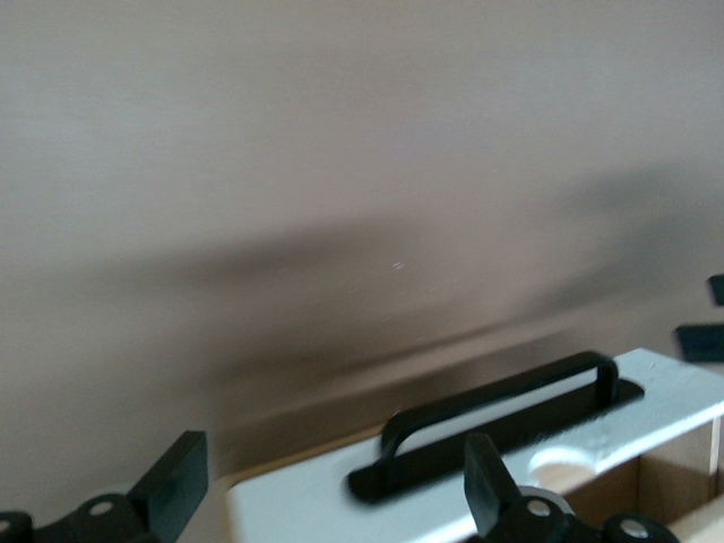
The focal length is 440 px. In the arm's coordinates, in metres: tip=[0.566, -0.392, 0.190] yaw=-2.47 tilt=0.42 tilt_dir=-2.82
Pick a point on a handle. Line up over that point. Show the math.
Handle: pixel (411, 421)
Where the gripper would land: (255, 306)
Error right in the image ≈ 0.079 m
Error up in the image ≈ -0.060 m
Image right, in the arm's axes = (cos(yaw), sin(yaw)) = (cos(-2.47), sin(-2.47)) = (-0.783, -0.622)
Image up, in the arm's axes = (-sin(yaw), cos(yaw)) = (0.622, -0.783)
Move = error right · image right + error up · image up = 0.079 · (-0.783, -0.622) + (-0.060) · (0.622, -0.783) = (-0.099, -0.002) m
Goal = tip + move = (0.566, -0.392) + (-0.099, -0.002) = (0.467, -0.394) m
Length of the move = √((-0.099)² + (-0.002)²) = 0.099 m
Lined up before moving (within 0.02 m)? 0.099 ≥ 0.02, so no
